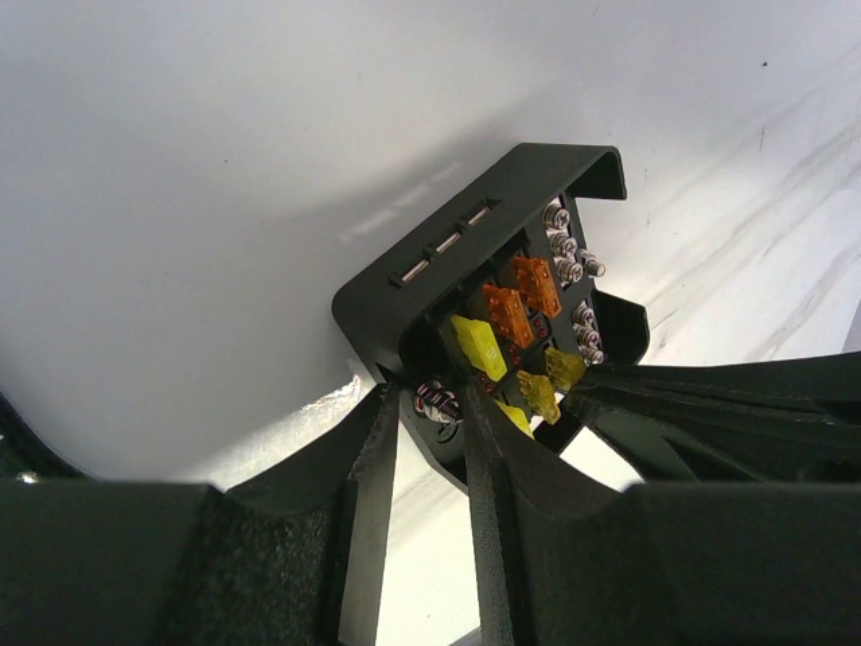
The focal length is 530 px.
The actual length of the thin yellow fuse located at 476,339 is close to 1.7 centimeters.
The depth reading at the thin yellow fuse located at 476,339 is 13.6 centimeters.
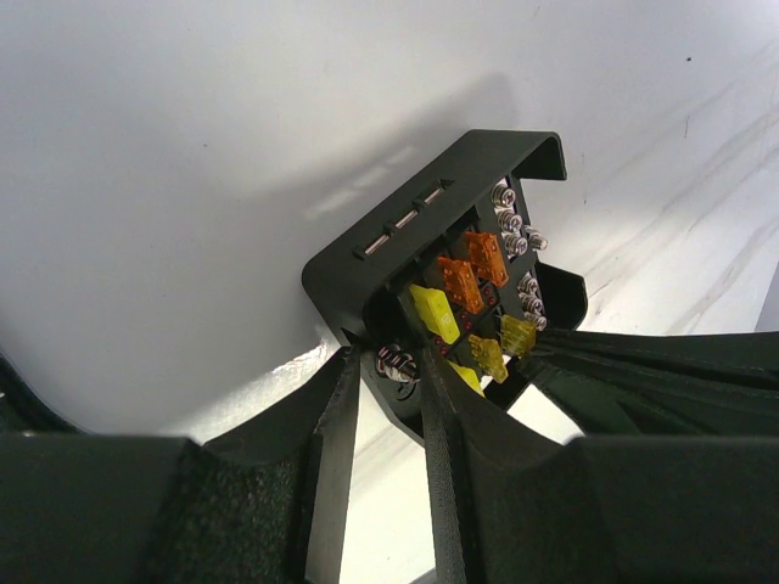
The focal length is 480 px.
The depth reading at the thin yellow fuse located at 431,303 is 13.5 centimeters.
